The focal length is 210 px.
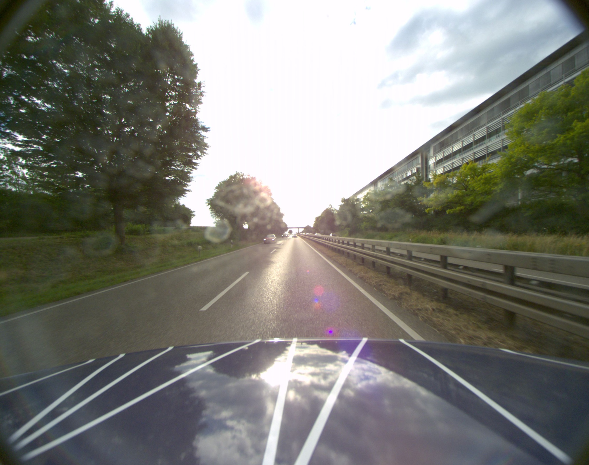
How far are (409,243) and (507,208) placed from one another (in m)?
10.3

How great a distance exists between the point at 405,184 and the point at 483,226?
16.5m

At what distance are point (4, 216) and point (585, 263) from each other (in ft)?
106

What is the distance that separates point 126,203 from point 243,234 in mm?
27808

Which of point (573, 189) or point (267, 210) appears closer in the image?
point (573, 189)

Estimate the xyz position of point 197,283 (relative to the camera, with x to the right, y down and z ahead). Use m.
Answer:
(-3.40, 1.68, 7.14)

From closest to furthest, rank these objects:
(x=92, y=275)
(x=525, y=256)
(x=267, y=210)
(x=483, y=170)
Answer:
(x=92, y=275) → (x=525, y=256) → (x=483, y=170) → (x=267, y=210)

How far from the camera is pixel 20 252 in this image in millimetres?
8406

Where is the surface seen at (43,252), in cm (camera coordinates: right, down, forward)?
(-1098, 78, 902)

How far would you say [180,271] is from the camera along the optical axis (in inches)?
383

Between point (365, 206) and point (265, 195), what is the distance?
99.4 ft

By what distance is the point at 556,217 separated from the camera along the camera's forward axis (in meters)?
17.5

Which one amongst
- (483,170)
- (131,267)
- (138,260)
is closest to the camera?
(131,267)

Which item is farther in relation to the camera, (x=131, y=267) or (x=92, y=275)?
(x=131, y=267)

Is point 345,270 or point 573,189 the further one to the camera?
point 573,189

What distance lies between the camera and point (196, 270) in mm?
9694

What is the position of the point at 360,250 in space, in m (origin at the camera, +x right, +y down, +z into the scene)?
(3.25, 0.79, 10.35)

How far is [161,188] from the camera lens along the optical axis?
1302 centimetres

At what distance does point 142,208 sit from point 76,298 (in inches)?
310

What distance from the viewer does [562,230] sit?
54.7 feet

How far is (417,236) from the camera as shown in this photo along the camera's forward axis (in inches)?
1118

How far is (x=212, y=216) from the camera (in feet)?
95.1

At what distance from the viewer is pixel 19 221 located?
41.7 feet
